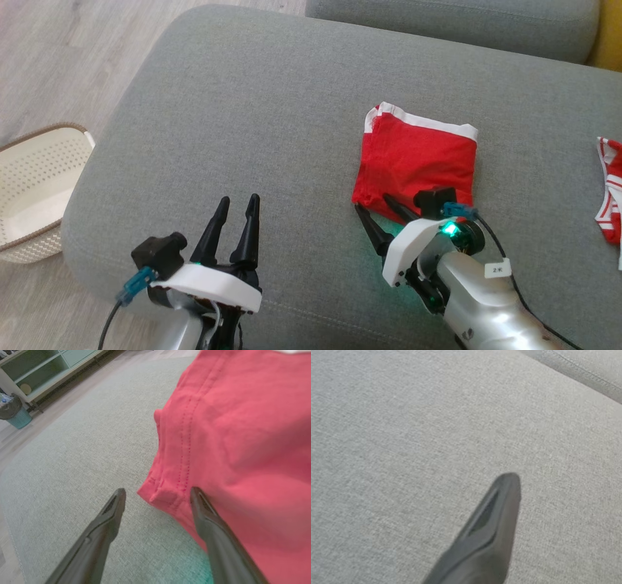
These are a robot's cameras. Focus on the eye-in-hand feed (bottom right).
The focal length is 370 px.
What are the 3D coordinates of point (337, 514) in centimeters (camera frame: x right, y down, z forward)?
(-6.5, 2.5, 22.5)

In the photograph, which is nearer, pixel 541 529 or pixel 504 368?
pixel 541 529

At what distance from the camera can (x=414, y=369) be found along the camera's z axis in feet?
1.146

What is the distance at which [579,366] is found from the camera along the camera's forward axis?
2.027 feet

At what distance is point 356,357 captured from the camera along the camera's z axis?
339 mm

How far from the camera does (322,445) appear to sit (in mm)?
256

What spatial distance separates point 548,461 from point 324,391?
0.167 metres

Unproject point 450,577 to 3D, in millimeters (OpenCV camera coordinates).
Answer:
(-3, 21, 76)

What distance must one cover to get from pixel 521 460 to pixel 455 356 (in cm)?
15.7

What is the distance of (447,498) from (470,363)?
0.192 meters

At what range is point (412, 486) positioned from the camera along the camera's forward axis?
24.8cm

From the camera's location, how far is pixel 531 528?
246 millimetres

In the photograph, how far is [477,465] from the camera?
10.87 inches

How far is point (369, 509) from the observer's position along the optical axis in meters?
0.231

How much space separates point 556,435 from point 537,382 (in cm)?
10.5

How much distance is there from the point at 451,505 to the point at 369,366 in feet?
0.500

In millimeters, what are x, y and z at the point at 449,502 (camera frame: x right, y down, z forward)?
(-9, 22, 246)

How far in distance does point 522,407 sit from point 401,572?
198 mm

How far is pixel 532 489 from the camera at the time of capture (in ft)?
0.889
